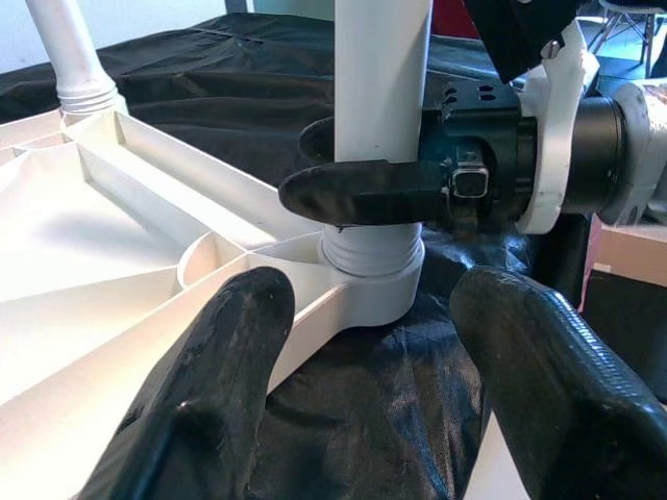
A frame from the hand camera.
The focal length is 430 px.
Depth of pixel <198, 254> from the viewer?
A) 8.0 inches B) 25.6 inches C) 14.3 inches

A

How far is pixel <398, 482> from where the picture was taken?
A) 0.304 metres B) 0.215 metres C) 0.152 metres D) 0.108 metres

C

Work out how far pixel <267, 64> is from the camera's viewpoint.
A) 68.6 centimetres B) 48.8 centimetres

B

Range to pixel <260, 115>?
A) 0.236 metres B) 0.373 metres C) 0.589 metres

B

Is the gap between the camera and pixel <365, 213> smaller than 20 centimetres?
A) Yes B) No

A

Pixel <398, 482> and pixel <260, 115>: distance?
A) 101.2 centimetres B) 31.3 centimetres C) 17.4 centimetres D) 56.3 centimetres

B

